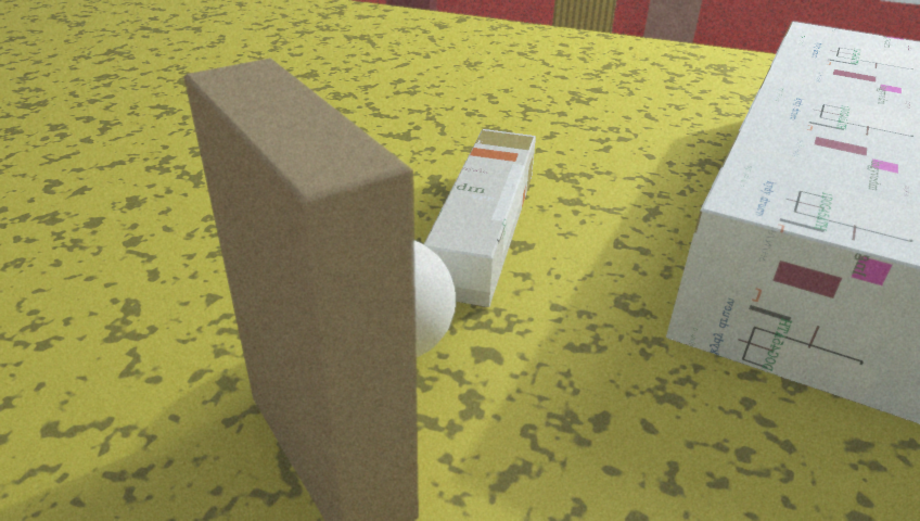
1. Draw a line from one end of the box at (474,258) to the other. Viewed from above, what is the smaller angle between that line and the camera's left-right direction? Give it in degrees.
76
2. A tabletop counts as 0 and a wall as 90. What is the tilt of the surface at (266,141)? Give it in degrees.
0
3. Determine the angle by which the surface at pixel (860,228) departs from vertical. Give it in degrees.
90
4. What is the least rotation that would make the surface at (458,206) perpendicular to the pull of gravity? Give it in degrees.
0
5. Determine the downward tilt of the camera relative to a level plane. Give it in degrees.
36
